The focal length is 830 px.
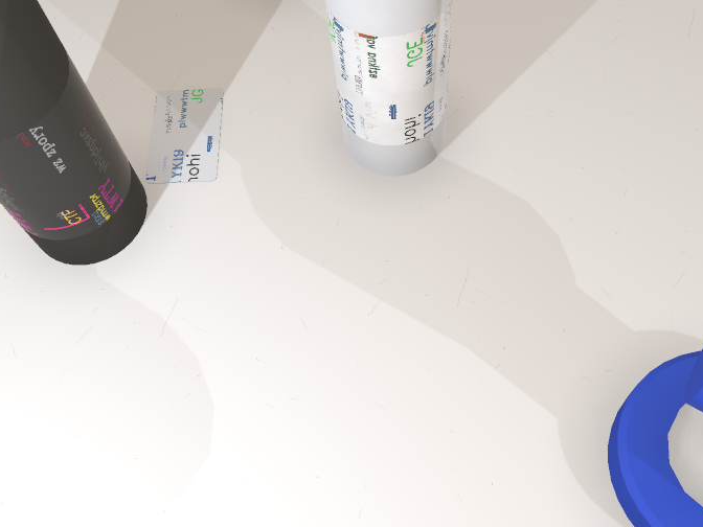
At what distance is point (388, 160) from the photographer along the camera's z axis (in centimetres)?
58.8

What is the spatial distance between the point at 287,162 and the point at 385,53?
0.515ft

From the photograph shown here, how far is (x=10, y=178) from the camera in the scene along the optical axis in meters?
0.486

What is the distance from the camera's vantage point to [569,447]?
0.513 m

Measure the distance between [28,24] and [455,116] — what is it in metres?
0.319

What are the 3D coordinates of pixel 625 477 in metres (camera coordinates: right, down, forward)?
(0.154, 0.121, 0.472)

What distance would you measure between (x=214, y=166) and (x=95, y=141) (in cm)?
12.2

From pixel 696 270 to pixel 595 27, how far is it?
0.704ft

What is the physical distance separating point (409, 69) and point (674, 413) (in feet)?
0.833

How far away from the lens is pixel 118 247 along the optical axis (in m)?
0.591

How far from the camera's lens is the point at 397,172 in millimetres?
602

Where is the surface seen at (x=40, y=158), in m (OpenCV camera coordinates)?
(-0.182, -0.061, 0.478)

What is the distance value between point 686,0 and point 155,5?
43.1 cm

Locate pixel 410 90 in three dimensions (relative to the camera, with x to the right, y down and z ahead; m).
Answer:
(0.037, -0.108, 0.520)

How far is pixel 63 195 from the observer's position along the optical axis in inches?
20.24

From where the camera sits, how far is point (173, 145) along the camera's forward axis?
2.074 feet

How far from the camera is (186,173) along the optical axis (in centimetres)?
62.0

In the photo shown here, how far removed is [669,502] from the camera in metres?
0.462
